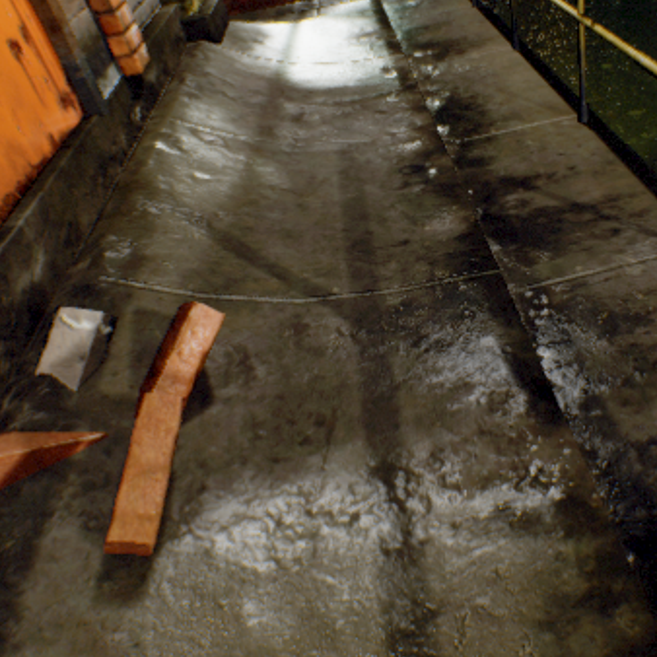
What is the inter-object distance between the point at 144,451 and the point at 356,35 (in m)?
3.90

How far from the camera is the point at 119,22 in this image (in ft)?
9.00

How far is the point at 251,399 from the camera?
1848 mm

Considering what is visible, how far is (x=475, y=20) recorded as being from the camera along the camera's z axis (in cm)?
455

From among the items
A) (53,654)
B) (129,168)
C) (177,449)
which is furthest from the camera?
(129,168)

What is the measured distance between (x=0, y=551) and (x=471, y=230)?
1.67 meters

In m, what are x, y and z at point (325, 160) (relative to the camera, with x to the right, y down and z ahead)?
(-0.01, -0.82, 2.96)

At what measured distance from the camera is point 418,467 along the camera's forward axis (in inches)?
64.7

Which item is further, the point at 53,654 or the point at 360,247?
the point at 360,247

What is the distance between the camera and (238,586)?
1.47 m

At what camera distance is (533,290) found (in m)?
2.17

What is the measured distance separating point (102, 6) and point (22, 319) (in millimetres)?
1584

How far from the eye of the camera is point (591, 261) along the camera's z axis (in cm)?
219

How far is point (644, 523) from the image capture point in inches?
59.0

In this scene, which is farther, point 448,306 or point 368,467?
point 448,306

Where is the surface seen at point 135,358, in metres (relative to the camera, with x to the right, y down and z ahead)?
(-0.51, 0.06, 1.89)

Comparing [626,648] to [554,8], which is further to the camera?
[554,8]

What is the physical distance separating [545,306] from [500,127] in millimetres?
1449

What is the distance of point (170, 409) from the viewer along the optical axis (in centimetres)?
158

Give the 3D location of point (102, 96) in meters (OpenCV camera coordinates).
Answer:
(-0.89, -0.94, 2.56)

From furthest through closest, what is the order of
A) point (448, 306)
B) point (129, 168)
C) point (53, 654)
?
point (129, 168), point (448, 306), point (53, 654)

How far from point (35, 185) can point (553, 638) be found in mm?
1923

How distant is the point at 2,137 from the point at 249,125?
1412 mm
